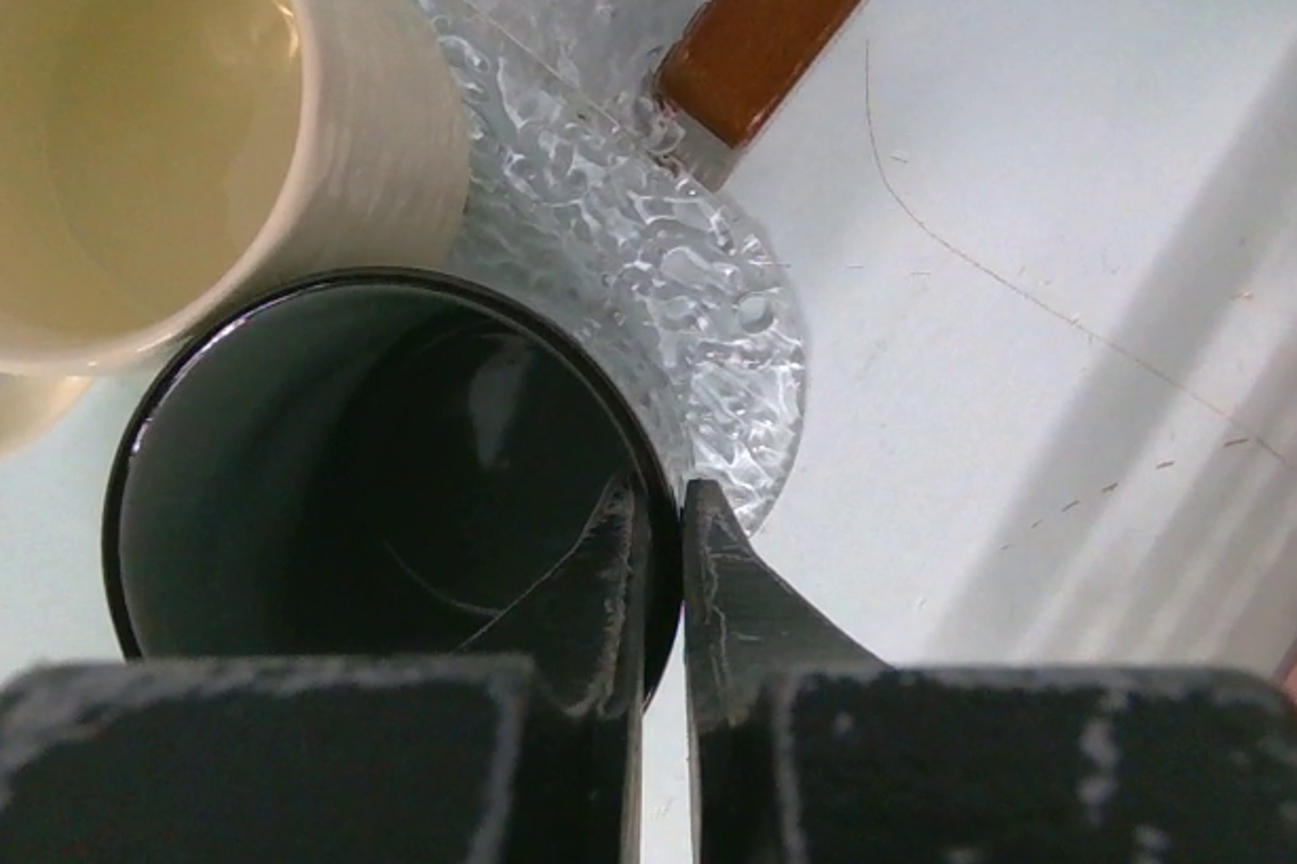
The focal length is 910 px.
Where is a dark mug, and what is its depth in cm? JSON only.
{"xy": [383, 444], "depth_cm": 19.4}
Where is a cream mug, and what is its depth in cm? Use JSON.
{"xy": [127, 121], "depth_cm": 20.8}
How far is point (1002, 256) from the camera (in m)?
0.228
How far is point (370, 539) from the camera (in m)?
0.191
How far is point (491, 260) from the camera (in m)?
0.223
